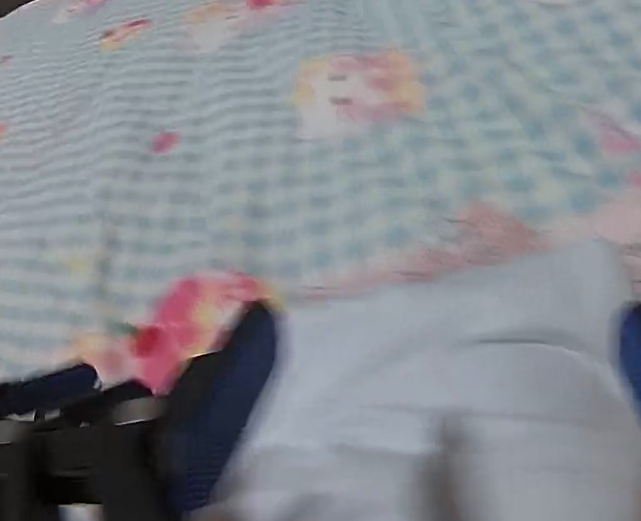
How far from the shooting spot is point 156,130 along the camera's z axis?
21.26 inches

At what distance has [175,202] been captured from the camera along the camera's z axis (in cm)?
44.9

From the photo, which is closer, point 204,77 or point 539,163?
point 539,163

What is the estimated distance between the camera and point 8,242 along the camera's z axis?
49.7 cm

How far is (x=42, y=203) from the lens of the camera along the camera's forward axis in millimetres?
525

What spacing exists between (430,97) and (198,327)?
0.24 meters

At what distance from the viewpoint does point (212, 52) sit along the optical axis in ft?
2.05

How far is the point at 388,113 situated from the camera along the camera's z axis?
394mm

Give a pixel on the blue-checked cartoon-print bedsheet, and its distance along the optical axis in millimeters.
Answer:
[446,45], 402 millimeters

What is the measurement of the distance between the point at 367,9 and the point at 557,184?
0.35 metres

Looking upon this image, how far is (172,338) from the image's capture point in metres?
0.35

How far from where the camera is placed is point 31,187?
55.9cm

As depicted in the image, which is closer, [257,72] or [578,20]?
[578,20]

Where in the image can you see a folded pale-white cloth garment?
[446,428]

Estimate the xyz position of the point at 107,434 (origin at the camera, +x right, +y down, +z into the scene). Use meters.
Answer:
(-0.037, 0.030, 0.079)

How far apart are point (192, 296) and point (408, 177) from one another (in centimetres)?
18.0

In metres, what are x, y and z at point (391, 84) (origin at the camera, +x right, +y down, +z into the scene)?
(0.057, -0.148, 0.410)

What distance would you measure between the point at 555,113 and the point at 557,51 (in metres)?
0.07

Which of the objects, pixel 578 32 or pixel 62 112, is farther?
pixel 62 112
